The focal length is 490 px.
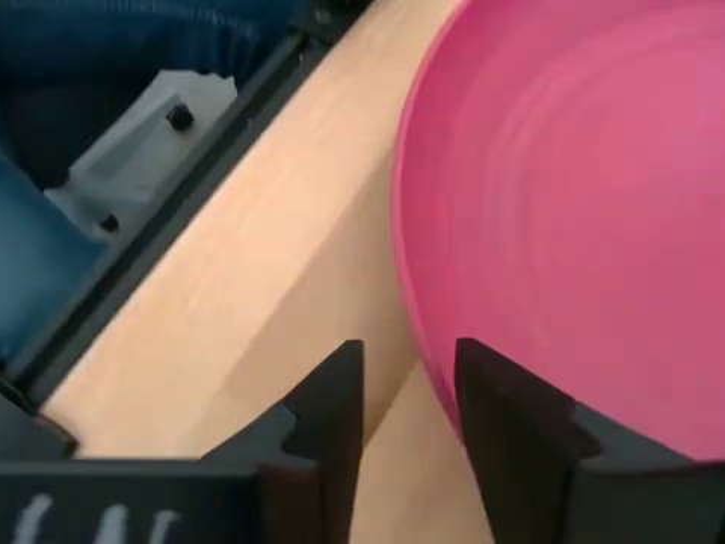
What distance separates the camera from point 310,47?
7.81 inches

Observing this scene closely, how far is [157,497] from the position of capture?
3.5cm

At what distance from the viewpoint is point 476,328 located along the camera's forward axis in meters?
0.139

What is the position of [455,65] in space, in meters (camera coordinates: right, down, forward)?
(0.029, -0.064, 0.151)

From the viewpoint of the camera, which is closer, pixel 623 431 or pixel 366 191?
pixel 623 431

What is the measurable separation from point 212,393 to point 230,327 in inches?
0.83

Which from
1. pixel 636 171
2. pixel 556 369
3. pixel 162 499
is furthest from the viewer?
pixel 636 171

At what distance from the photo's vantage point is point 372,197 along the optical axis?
16.9 cm

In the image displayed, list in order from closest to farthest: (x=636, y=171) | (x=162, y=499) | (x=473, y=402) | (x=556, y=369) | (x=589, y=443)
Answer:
(x=162, y=499) → (x=589, y=443) → (x=473, y=402) → (x=556, y=369) → (x=636, y=171)

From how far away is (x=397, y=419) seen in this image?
141 mm

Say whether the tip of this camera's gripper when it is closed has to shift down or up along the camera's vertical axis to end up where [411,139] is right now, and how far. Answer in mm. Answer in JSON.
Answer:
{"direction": "up", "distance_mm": 57}

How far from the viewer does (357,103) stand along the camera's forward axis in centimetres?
18.5

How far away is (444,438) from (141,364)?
0.314 ft

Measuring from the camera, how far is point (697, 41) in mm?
173

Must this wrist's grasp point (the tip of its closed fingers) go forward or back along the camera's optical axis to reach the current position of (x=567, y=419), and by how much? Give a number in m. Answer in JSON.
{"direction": "back", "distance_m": 0.041}

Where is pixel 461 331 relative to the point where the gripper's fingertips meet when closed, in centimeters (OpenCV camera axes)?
(1.8, -0.3, 2.7)

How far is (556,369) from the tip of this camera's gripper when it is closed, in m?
0.055

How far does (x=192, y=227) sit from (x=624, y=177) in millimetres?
146

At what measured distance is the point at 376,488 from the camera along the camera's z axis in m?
0.134

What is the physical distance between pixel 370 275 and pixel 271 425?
0.313 ft

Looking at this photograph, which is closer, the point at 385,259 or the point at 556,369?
the point at 556,369

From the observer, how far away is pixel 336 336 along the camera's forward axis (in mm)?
151

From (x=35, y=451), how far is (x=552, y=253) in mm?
166

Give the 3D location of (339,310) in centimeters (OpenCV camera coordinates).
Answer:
(-0.7, 1.2, 15.4)

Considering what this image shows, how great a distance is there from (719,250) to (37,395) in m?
0.216

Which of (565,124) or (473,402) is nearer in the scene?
(473,402)

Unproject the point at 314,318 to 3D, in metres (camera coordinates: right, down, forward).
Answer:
(-0.015, 0.015, 0.154)
